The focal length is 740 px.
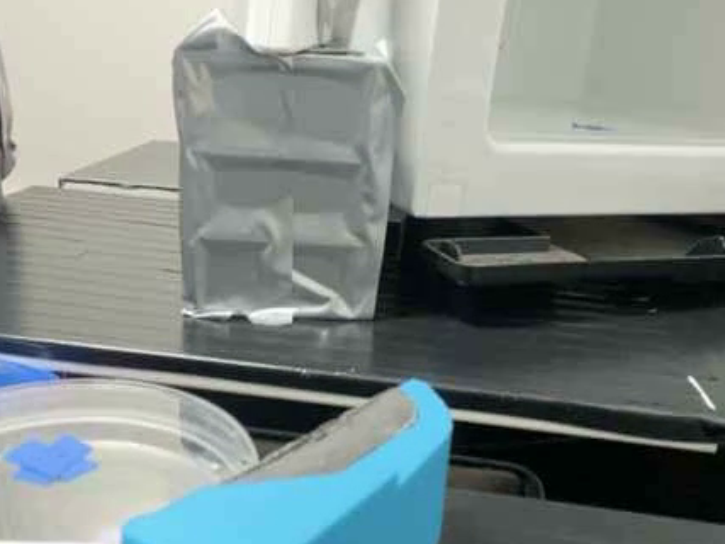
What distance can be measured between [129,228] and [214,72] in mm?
186

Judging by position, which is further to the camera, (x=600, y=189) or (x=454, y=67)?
(x=600, y=189)

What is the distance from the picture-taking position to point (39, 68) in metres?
1.19

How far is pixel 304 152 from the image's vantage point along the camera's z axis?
12.15 inches

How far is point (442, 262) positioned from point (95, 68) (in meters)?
1.03

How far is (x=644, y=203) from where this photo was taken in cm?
40.4

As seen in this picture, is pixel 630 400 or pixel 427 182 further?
pixel 427 182

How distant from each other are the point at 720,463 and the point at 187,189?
9.19 inches

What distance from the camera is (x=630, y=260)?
357 millimetres

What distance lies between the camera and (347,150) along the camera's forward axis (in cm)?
31.0

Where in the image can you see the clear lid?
(158, 476)

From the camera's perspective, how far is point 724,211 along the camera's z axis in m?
0.43

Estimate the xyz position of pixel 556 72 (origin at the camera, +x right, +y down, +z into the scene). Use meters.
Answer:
(0.170, -0.176, 0.677)

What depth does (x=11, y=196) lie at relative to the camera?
20.02 inches

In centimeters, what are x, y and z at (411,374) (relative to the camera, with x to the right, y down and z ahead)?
(1.9, 4.0, 28.6)

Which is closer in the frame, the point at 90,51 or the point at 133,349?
the point at 133,349

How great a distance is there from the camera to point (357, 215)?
31.9 cm

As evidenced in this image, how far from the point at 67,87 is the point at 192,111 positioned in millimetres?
1022
